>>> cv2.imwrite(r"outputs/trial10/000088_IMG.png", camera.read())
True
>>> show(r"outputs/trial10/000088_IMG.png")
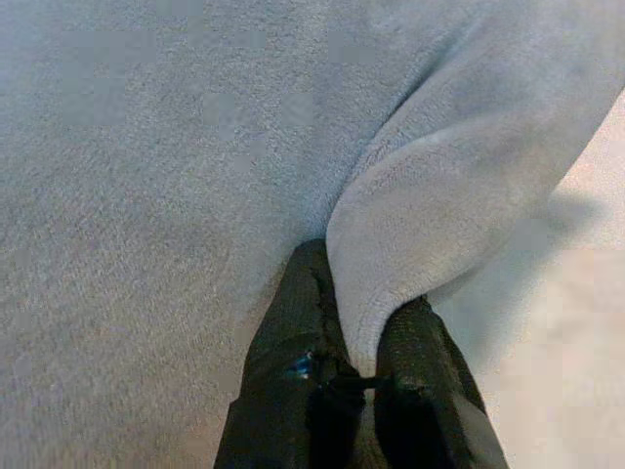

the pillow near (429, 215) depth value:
0.078 metres.
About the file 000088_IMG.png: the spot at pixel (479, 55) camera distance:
0.096 metres.
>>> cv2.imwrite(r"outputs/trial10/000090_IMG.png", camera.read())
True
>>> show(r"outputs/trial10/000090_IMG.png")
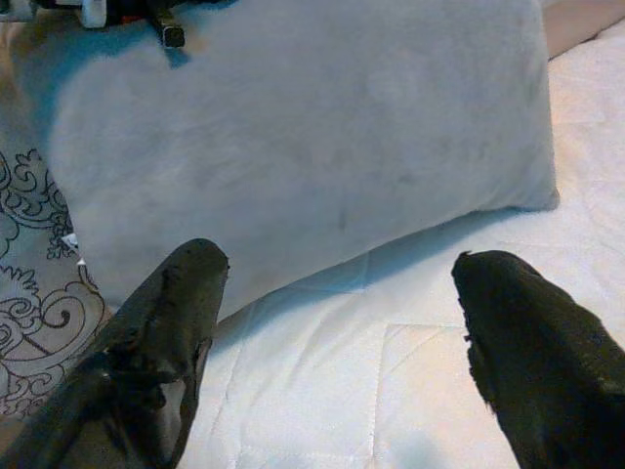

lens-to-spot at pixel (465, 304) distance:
0.096 metres.
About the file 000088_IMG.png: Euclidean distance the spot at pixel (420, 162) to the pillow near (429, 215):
0.014 metres.
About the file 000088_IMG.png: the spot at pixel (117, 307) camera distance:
0.075 metres.
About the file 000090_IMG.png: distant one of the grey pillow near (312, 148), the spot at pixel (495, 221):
The spot at pixel (495, 221).
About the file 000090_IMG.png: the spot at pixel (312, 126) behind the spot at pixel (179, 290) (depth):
0.174 metres.
